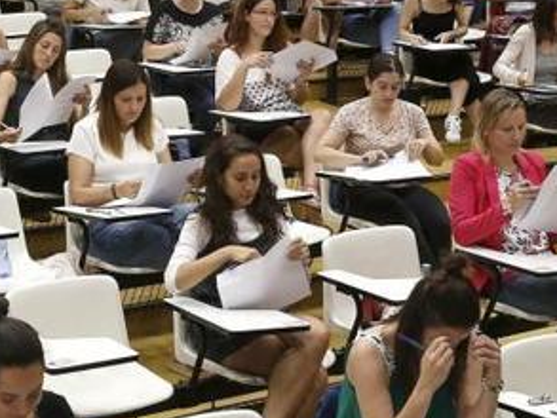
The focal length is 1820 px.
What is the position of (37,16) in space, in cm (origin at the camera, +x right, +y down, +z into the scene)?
(-123, -98, 924)

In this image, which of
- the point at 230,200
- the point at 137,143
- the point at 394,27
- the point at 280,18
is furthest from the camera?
the point at 394,27

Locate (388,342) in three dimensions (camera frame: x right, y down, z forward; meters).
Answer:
(0.27, 0.34, 4.58)

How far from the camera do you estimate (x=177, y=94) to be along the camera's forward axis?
28.5ft

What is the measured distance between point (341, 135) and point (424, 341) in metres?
2.79

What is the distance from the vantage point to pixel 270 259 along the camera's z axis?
17.9 feet

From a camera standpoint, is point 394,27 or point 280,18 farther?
point 394,27

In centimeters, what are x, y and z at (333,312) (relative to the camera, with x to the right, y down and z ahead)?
(19, 35, 625)

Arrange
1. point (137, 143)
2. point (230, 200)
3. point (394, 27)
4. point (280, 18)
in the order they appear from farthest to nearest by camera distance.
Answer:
point (394, 27)
point (280, 18)
point (137, 143)
point (230, 200)

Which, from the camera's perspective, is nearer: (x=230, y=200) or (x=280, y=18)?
(x=230, y=200)

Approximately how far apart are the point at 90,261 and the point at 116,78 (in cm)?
69

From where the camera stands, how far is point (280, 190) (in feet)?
21.8

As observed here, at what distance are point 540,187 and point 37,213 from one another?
2.40 m

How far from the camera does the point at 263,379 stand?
5.68 m

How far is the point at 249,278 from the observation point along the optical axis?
5483mm

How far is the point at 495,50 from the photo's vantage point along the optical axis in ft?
31.8

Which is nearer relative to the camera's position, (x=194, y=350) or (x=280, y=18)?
(x=194, y=350)

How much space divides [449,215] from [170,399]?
1611 millimetres

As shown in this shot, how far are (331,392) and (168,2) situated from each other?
4442 mm

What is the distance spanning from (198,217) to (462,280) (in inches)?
53.0

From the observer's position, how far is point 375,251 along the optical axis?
6100mm

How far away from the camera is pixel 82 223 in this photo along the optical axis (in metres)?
6.47

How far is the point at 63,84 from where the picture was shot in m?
7.36
